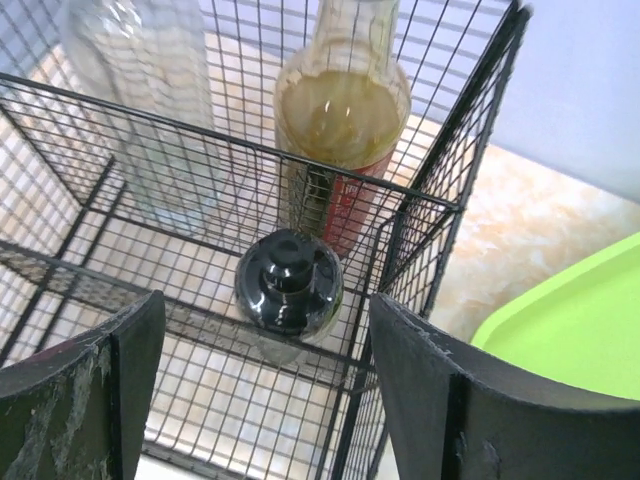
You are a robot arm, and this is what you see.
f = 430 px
Fingers open to 20 millimetres. Is the black-lidded jar too wide for them?

yes

To get the sauce bottle to the black-lidded jar, which way does it have to go in the frame: down or up?

down

